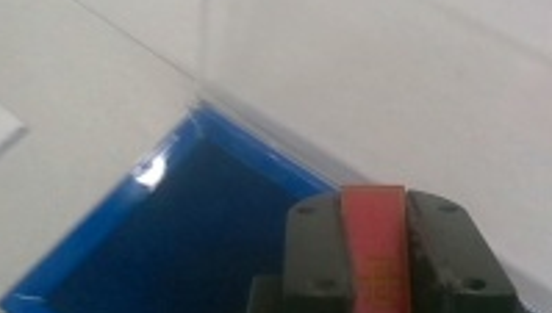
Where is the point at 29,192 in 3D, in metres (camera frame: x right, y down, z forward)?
(-0.080, 0.012, 0.203)

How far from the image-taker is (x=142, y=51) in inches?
9.14

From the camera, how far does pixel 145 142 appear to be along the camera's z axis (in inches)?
8.21

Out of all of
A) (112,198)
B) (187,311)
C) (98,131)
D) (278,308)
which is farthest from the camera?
(98,131)

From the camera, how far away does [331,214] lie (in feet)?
0.339

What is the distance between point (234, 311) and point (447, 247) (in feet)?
0.279

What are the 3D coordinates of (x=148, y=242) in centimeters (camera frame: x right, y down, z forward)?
(-3.5, 2.4, 17.0)

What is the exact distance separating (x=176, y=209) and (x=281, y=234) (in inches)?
1.25

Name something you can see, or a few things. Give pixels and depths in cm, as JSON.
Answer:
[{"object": "blue case", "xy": [176, 281], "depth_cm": 16.3}, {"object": "lid", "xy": [506, 73], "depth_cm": 20.8}]

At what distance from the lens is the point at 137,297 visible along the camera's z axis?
0.161 meters

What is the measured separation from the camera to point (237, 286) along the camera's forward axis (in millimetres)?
160

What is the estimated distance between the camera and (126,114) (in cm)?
21.6

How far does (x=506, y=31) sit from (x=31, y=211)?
0.574 ft

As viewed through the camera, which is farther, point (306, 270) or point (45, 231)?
point (45, 231)

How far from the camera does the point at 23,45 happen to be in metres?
0.240

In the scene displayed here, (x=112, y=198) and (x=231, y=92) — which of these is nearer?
(x=112, y=198)

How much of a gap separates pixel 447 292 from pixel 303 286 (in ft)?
0.061

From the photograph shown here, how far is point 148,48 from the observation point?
0.232 metres
